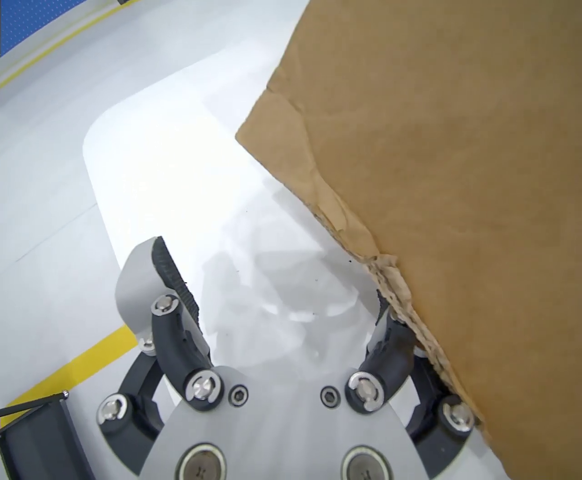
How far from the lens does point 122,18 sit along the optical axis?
146.2 centimetres

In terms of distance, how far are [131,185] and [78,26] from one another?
2.626 m

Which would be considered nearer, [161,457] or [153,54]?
[161,457]

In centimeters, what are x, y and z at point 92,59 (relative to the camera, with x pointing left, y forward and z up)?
(129.8, 133.2, 126.6)

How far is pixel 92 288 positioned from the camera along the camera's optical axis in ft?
2.788

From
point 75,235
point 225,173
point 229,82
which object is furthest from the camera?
point 75,235

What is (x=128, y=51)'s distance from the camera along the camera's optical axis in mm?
1309

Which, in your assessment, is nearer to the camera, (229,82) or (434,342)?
(434,342)

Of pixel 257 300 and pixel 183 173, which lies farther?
pixel 183 173

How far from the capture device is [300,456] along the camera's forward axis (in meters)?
0.047

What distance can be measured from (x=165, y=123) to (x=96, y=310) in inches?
37.32

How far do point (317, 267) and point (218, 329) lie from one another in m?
0.083

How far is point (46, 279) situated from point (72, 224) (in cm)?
26.3

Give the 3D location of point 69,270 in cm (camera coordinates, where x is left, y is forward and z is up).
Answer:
(91.5, 88.4, -10.9)

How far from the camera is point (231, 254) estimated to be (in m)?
0.166

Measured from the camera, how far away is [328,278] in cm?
15.6

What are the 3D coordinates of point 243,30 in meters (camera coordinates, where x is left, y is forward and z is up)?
(0.235, 1.261, 1.319)

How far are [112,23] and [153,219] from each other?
239.6cm

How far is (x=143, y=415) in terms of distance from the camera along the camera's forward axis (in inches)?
2.58

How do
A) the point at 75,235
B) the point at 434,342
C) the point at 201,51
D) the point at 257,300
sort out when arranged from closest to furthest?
the point at 434,342, the point at 257,300, the point at 75,235, the point at 201,51

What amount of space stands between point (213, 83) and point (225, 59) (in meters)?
0.039

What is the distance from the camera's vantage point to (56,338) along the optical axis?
0.795 meters

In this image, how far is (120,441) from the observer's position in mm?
54
